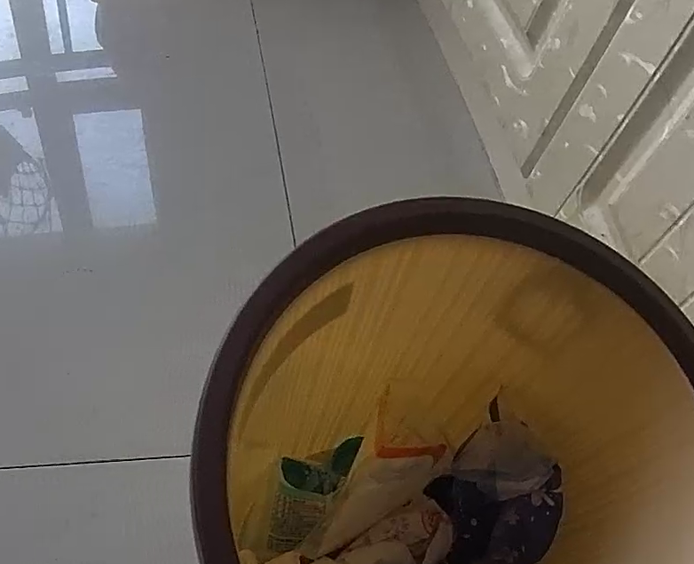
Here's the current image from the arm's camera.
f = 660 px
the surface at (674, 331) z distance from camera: 291 millimetres
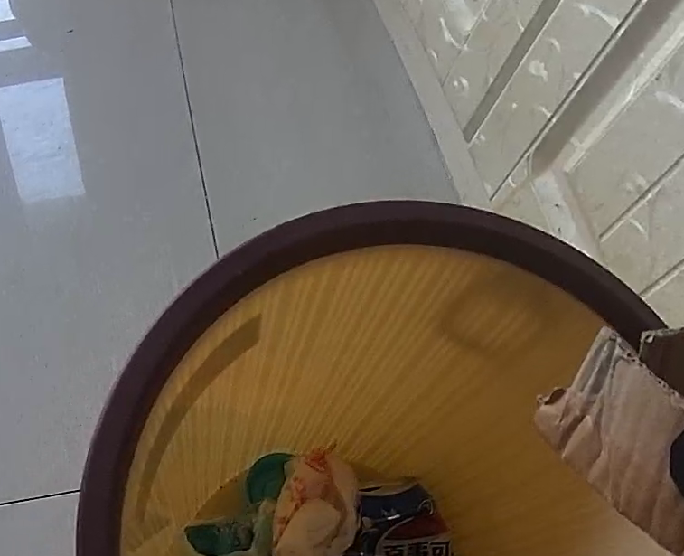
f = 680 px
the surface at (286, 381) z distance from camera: 333 millimetres
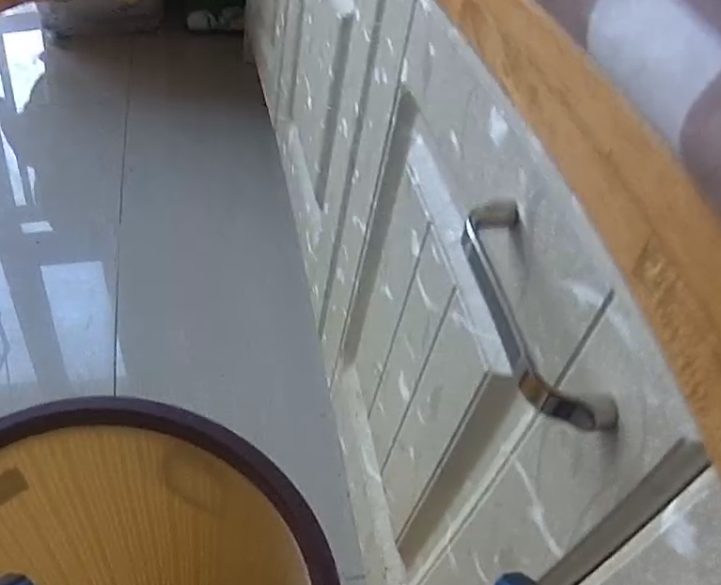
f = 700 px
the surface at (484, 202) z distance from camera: 301 millimetres
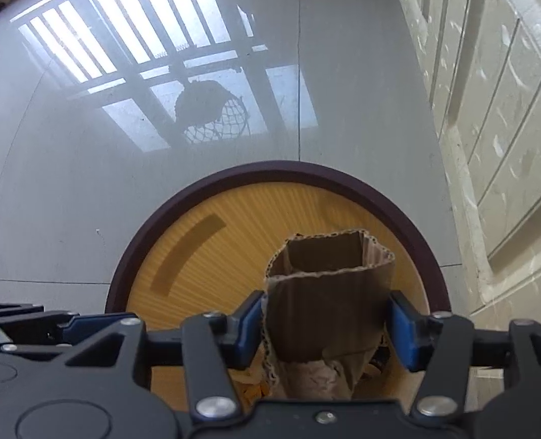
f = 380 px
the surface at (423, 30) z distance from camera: 449 millimetres
